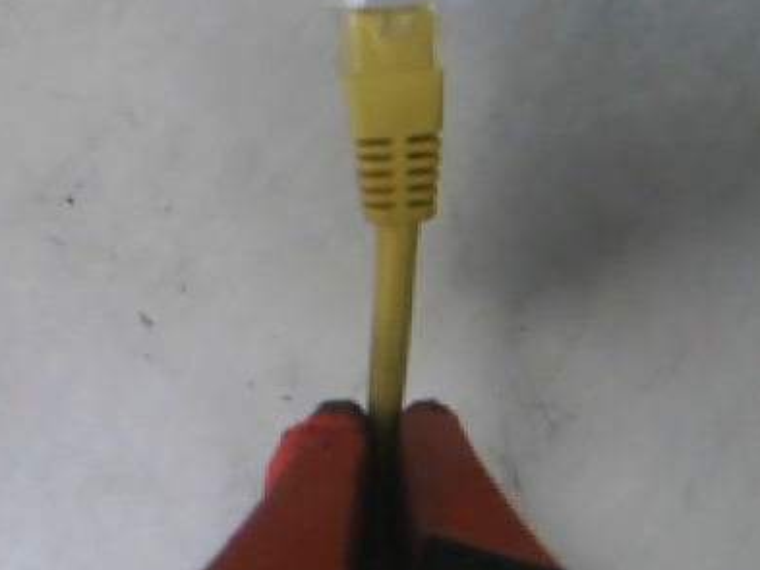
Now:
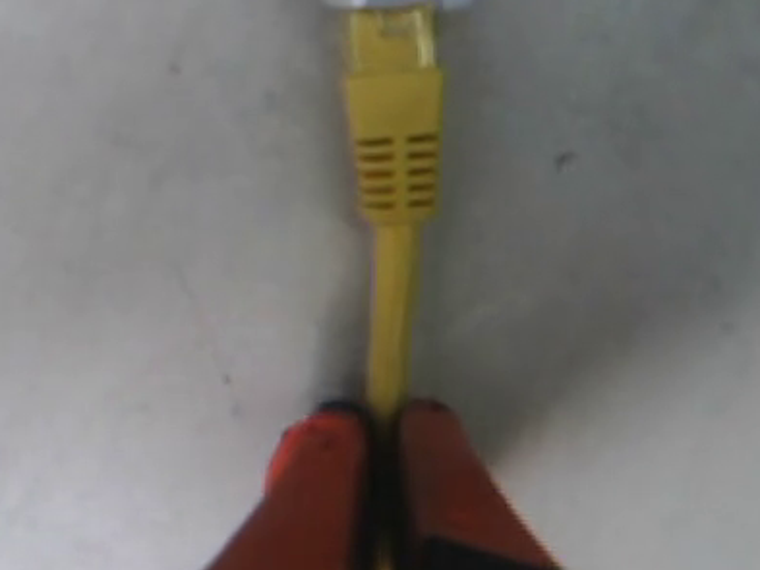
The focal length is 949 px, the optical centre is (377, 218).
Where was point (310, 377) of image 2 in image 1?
[496, 128]
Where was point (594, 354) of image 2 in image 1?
[734, 143]
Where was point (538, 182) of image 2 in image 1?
out of view
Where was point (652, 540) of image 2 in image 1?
out of view
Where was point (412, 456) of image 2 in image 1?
on the gripper
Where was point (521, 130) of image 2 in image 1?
out of view
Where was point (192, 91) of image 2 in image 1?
out of view
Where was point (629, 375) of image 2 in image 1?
out of view
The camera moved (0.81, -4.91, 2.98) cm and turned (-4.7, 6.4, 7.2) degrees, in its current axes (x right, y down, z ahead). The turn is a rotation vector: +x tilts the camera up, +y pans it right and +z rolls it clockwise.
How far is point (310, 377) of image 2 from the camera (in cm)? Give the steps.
Same point in image 1: (496, 128)
Lens distortion: small
Corrected for the turn = (496, 128) rotated by (4.7, -6.4, -7.2) degrees = (373, 42)
Parallax in y = 42 - 377 = -335 px
Pixels from centre = 42 - 218 = -176 px
Depth = (focal length × move down - pixels from centre × move ahead) / parallax = (949 × (-4.91) - (-176) × 2.98) / (-335) = (-4659.59 - (-524.48)) / (-335) = -4135.11 / (-335) = 12.3 cm
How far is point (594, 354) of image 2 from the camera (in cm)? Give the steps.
Same point in image 1: (734, 143)
Lens distortion: small
Corrected for the turn = (734, 143) rotated by (4.7, -6.4, -7.2) degrees = (604, 31)
Parallax in y = 31 - 354 = -323 px
Pixels from centre = 31 - 218 = -187 px
Depth = (focal length × move down - pixels from centre × move ahead) / parallax = (949 × (-4.91) - (-187) × 2.98) / (-323) = (-4659.59 - (-557.26)) / (-323) = -4102.33 / (-323) = 12.7 cm
